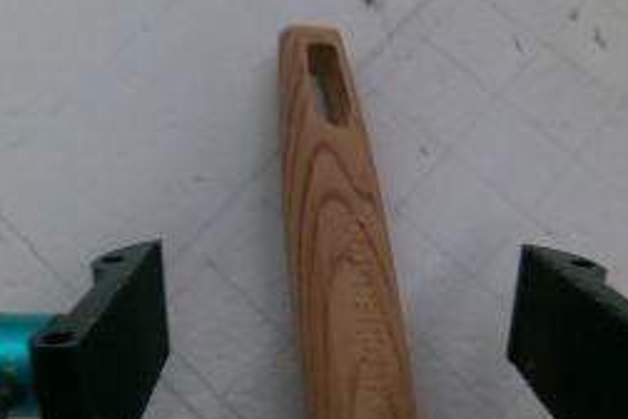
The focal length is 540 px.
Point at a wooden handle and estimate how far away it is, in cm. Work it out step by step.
Pixel: (355, 315)
Edge pixels: (293, 296), (394, 284)
Size in pixels = √((394 − 293)² + (296 − 284)²) = 102 px
Physical size ≈ 2.0 cm
Distance from the camera = focal length × physical size ÷ size in pixels = 540 × 2.0 ÷ 102 = 10.6 cm
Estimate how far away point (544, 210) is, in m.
0.125
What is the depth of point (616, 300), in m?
0.075
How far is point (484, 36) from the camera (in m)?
0.136
